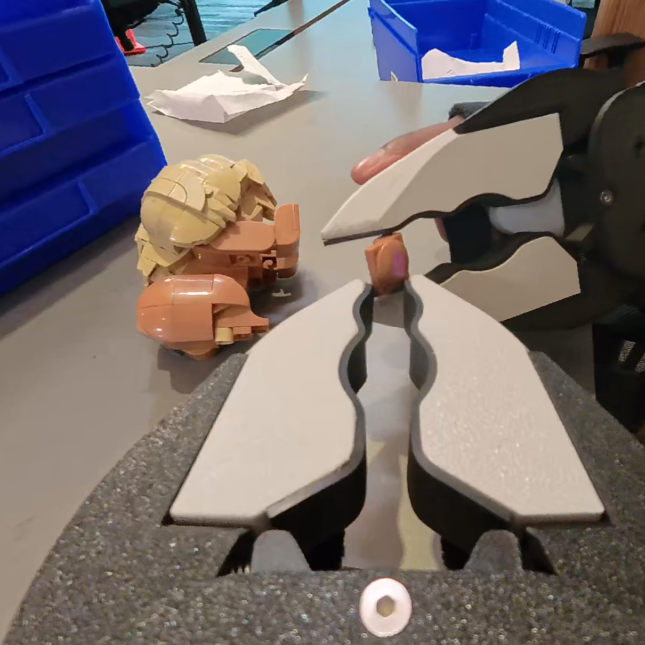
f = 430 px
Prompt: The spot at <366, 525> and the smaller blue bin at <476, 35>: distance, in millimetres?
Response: Roughly 820 mm in a straight line.

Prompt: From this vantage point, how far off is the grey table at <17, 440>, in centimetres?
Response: It's roughly 22.2 cm from the lens.

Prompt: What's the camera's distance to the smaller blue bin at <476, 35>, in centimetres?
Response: Somewhere near 69.7 cm.

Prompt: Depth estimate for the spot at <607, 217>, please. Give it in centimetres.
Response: 14.5 cm, roughly.

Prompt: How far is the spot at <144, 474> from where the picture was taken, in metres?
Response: I'd say 0.075 m.

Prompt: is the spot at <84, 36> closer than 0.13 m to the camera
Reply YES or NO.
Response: NO.

